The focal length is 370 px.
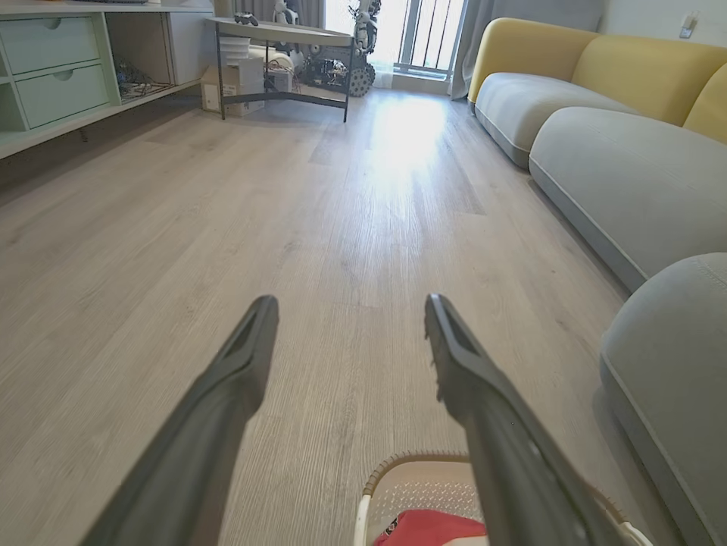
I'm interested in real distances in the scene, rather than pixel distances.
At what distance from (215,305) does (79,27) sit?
115.4 centimetres

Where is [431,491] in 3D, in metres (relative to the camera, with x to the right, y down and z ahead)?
(0.083, 0.270, 0.463)

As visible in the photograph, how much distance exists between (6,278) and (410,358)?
3.110ft

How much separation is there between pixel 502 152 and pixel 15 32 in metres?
2.109

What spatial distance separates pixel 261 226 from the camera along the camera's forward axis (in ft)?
3.742

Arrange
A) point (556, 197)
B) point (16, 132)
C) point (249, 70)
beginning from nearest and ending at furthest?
point (16, 132) → point (556, 197) → point (249, 70)

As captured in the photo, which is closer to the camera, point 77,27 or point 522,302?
point 522,302

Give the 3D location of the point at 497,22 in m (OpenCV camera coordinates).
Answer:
(0.948, -1.784, 2.543)

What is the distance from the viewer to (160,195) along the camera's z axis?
123.9cm

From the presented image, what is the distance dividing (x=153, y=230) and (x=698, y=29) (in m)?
2.815

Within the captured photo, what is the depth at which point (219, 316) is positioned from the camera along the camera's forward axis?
804mm

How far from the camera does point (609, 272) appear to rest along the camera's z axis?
113.4 cm

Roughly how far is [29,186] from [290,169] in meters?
0.906

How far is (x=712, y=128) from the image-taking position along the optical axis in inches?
54.48

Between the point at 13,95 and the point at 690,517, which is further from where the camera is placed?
the point at 13,95

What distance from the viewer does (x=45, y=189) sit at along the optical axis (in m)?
1.191

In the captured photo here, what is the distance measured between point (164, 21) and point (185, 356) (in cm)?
172.2

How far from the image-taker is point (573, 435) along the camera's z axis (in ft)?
2.176

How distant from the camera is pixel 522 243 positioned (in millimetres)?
1234

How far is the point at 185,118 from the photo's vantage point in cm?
199.9

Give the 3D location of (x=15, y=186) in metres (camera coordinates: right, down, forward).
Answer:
(-1.175, -0.289, 1.187)

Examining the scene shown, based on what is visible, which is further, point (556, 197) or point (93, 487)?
point (556, 197)

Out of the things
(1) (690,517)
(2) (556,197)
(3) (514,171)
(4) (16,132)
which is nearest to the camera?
(1) (690,517)
